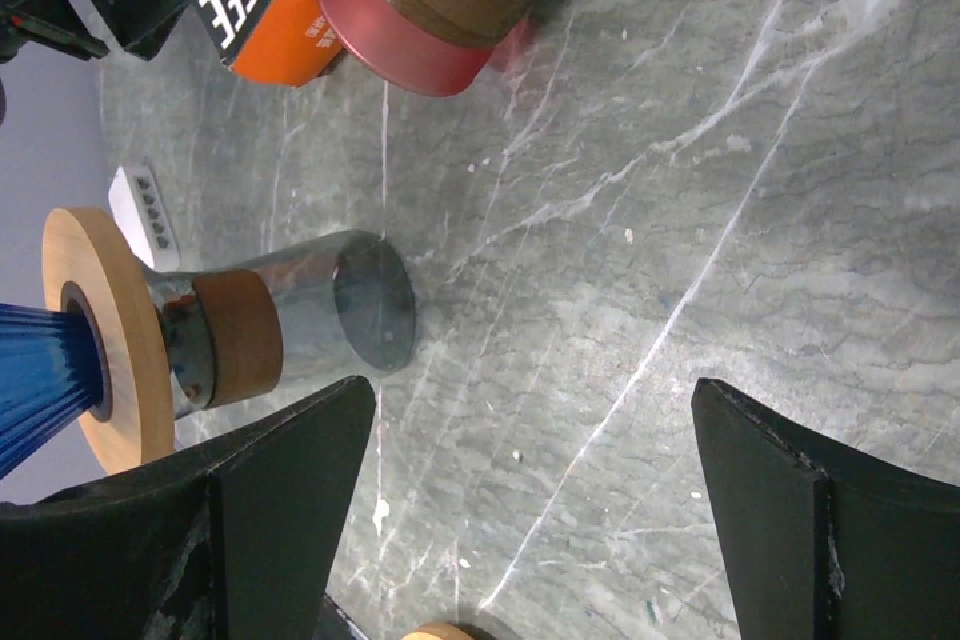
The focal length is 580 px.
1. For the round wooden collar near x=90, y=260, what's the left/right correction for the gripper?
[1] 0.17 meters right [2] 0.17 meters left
2
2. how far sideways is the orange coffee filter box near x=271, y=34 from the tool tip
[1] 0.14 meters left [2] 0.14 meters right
1
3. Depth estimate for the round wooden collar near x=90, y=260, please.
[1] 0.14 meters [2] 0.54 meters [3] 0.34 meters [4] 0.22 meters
4
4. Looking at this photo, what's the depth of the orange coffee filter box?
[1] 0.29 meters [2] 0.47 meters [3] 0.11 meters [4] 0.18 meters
1
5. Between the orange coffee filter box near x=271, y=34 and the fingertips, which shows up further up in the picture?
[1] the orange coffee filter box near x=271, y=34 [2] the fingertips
1
